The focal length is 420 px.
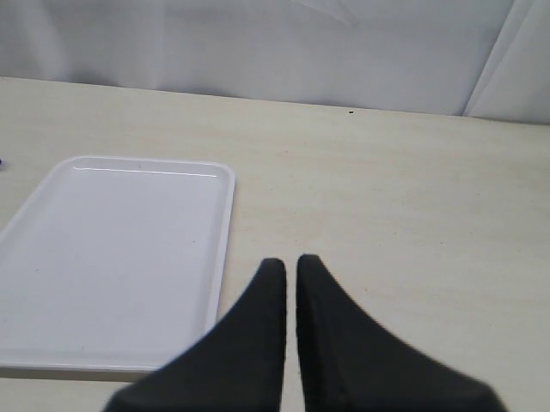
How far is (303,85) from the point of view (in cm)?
65.9

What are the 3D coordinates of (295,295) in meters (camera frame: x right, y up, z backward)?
(0.006, -0.030, -0.121)

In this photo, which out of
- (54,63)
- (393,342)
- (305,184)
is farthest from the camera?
(54,63)

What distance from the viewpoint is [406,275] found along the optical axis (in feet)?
1.249

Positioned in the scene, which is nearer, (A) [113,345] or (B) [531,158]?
(A) [113,345]

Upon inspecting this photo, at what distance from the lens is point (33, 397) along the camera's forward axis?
276 mm

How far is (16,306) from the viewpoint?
1.075ft

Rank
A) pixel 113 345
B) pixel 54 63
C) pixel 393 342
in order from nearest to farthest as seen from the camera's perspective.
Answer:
pixel 393 342 → pixel 113 345 → pixel 54 63

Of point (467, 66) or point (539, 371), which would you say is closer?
point (539, 371)

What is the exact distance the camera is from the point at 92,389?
28.4 centimetres

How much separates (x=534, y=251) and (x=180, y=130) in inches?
17.28

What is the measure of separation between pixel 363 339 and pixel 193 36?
0.623 meters

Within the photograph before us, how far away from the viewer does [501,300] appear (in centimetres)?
36.3

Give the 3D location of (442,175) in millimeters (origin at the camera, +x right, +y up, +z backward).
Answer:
(208, 17, -526)

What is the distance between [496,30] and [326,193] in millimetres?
341

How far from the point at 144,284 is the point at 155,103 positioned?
1.215 ft

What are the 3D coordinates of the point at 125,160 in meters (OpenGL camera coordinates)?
(-0.171, 0.033, -0.490)

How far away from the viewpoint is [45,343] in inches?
11.99

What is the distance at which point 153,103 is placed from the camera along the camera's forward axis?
64.8 centimetres

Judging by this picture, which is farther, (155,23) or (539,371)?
(155,23)

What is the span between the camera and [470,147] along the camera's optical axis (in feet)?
1.946

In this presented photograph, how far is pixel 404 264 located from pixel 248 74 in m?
0.396

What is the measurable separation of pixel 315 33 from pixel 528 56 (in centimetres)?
29.6
